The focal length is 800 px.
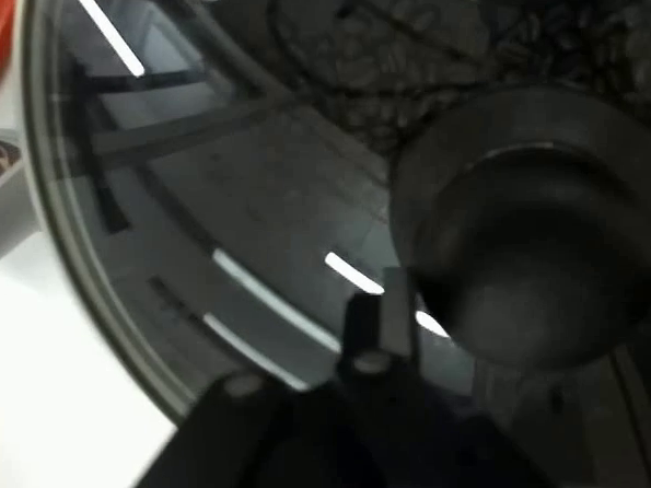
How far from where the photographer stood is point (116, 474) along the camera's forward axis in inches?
16.50

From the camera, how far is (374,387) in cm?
11.8

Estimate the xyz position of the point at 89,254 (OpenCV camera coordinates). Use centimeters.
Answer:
(-6.1, 0.3, 21.8)

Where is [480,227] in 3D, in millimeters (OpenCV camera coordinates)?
(30, -3, 152)

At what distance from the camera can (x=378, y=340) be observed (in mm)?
136

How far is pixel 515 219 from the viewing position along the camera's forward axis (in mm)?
151

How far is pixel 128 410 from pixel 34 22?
9.54 inches

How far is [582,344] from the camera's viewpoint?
0.490ft

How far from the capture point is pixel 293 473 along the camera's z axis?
114 mm

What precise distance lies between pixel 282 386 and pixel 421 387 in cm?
2.0

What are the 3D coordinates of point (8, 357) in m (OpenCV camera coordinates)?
(-0.148, 0.053, 0.397)

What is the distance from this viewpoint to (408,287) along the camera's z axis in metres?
0.151

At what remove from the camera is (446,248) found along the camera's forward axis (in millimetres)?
155

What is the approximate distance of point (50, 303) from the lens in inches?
14.85
